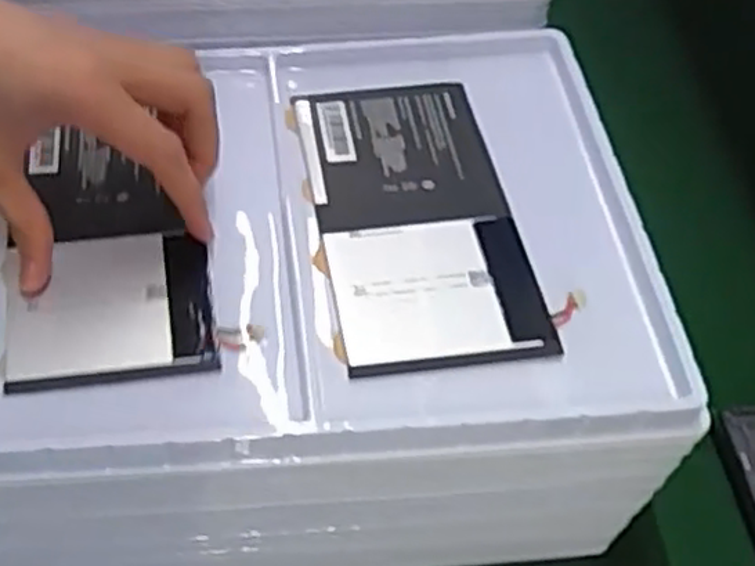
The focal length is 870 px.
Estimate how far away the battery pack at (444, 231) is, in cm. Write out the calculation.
Opposite edges: (401, 86), (455, 367)
True size ≈ 13.6 cm
Size in the image = √((455 - 401)² + (367 - 86)²) = 286 px
Distance from the camera = focal length · true size / size in the image = 870 · 13.6 / 286 = 41.4 cm
